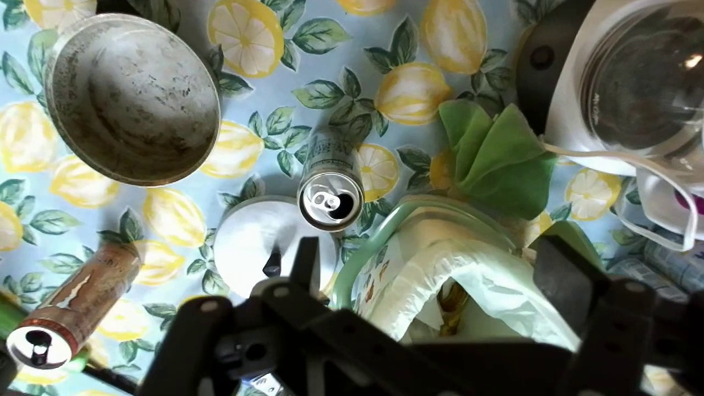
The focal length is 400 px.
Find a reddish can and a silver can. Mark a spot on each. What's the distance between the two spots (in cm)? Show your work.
Reddish can: pixel (83, 303), depth ≈ 40.7 cm
Silver can: pixel (331, 181), depth ≈ 32.3 cm
Difference across the image ≈ 28.1 cm
Depth difference = 40.7 - 32.3 = 8.4 cm
Distance = √(difference across the image² + depth difference²) = √(28.1² + 8.4²) = 29.3 cm
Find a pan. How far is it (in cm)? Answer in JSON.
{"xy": [132, 99], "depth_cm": 43.3}
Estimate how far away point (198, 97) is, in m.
0.436
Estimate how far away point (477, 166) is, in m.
0.442
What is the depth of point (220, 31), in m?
0.414
